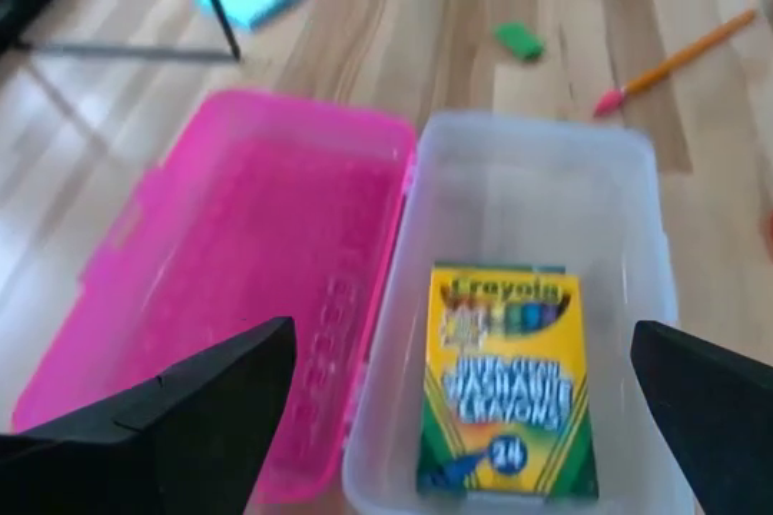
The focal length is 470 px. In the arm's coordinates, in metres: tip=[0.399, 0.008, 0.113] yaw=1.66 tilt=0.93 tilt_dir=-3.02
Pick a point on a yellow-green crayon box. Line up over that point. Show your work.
Yellow-green crayon box: pixel (504, 384)
Where the gripper would land: (467, 433)
Offset right in the image ≈ 0.016 m
Offset up in the image ≈ 0.020 m
Image right, in the arm's axes = (cos(yaw), sin(yaw)) = (cos(1.66), sin(1.66)) = (-0.089, 0.996)
Image up, in the arm's axes = (-sin(yaw), cos(yaw)) = (-0.996, -0.089)
Move = offset right × image right + offset up × image up = 0.016 × (-0.089, 0.996) + 0.020 × (-0.996, -0.089) = (-0.021, 0.014) m
Goal = tip + move = (0.399, 0.008) + (-0.021, 0.014) = (0.378, 0.022) m
Distance to move = √((-0.021)² + 0.014²) = 0.025 m
Lined up before the move (within 0.02 m)? 0.025 ≥ 0.02, so no
